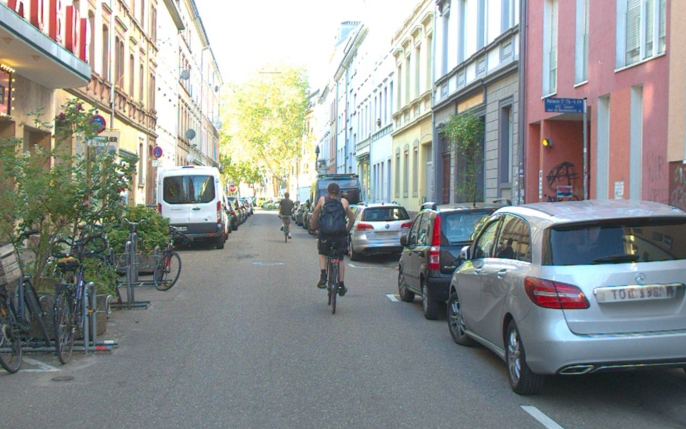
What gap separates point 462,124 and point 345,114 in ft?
153

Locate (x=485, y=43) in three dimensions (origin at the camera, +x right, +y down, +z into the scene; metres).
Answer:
(4.10, -4.73, 26.66)

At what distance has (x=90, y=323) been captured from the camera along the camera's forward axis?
9056mm

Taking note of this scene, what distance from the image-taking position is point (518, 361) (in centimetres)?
812

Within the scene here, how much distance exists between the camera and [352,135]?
64590 mm

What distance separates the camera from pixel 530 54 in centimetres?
2142

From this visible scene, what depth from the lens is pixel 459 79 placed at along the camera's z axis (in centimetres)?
2929

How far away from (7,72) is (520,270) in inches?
578

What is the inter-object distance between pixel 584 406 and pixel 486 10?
20661 millimetres

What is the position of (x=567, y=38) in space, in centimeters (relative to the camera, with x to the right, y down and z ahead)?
(458, -342, 1884)

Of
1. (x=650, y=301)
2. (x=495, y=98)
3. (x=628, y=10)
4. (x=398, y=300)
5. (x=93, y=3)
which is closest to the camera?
(x=650, y=301)

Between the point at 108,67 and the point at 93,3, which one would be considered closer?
the point at 93,3

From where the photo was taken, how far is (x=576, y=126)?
20.4m

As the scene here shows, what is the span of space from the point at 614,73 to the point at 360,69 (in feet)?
149

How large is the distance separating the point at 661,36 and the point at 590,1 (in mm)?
3244

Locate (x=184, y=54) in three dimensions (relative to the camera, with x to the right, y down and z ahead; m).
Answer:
(-10.72, -10.23, 60.60)

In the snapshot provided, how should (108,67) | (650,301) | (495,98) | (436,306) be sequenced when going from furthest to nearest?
(108,67), (495,98), (436,306), (650,301)

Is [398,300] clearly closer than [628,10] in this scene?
Yes

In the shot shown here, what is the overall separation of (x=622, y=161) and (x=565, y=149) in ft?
14.5

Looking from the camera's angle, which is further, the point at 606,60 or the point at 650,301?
the point at 606,60

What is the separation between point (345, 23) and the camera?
261 ft

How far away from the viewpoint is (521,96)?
21.7 m

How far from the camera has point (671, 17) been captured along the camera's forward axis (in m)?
14.0
